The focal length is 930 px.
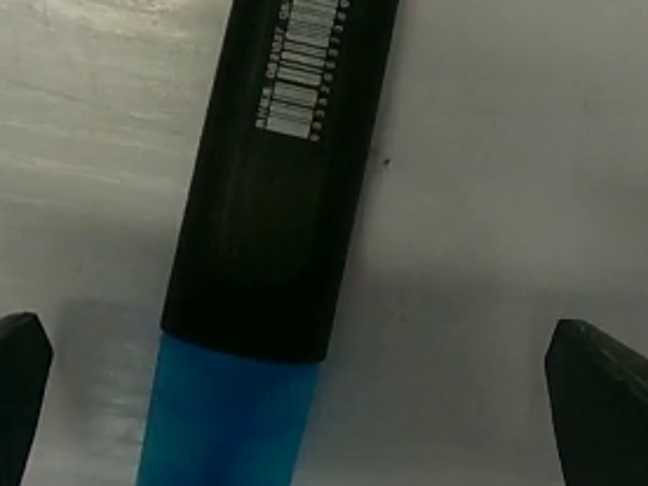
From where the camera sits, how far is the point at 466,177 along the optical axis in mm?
156

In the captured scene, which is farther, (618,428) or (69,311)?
(69,311)

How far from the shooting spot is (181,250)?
0.147 meters

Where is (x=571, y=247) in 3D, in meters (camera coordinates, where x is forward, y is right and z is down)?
(0.160, 0.043, 0.001)

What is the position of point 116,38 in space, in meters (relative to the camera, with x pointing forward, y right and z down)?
(0.149, -0.034, -0.033)

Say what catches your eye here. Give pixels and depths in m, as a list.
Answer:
- blue cap (228, 442): 0.150 m

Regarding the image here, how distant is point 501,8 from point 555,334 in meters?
0.054

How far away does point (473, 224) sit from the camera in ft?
0.518

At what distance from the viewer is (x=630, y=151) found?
156 millimetres

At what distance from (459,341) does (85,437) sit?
0.223ft

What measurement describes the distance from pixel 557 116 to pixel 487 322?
0.038 meters

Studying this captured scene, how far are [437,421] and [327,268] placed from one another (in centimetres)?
3.9

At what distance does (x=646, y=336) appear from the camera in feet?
0.537

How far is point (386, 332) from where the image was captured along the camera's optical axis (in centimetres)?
16.2

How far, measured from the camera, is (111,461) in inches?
6.48

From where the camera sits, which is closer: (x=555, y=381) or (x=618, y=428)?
(x=618, y=428)

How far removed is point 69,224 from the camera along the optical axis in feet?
0.508
